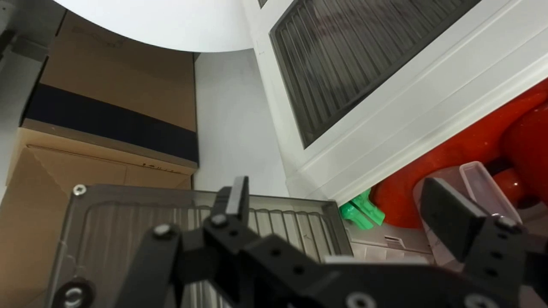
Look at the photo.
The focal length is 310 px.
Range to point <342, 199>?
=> about 26.8 cm
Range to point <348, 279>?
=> about 7.9 cm
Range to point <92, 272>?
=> about 16.9 cm
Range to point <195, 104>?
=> about 141.8 cm
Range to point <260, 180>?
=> about 90.4 cm
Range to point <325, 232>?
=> about 25.4 cm
